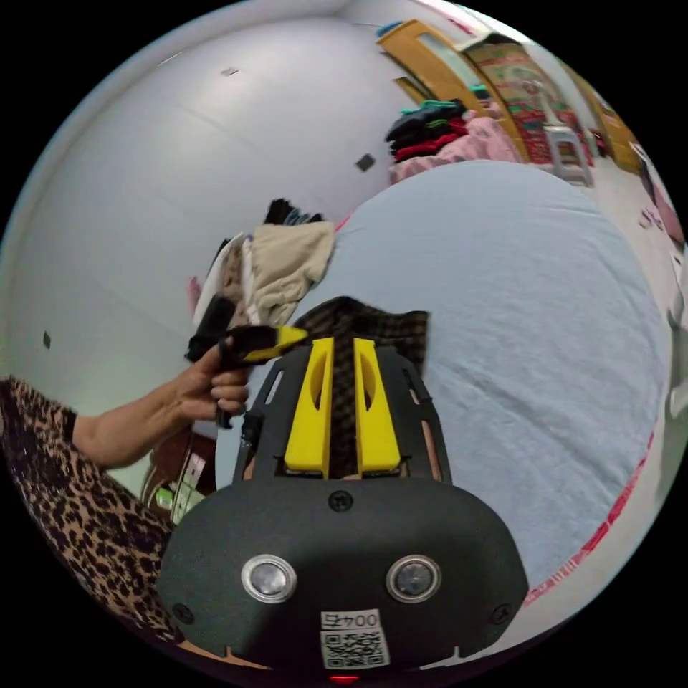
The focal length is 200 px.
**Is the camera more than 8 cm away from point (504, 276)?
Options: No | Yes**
Yes

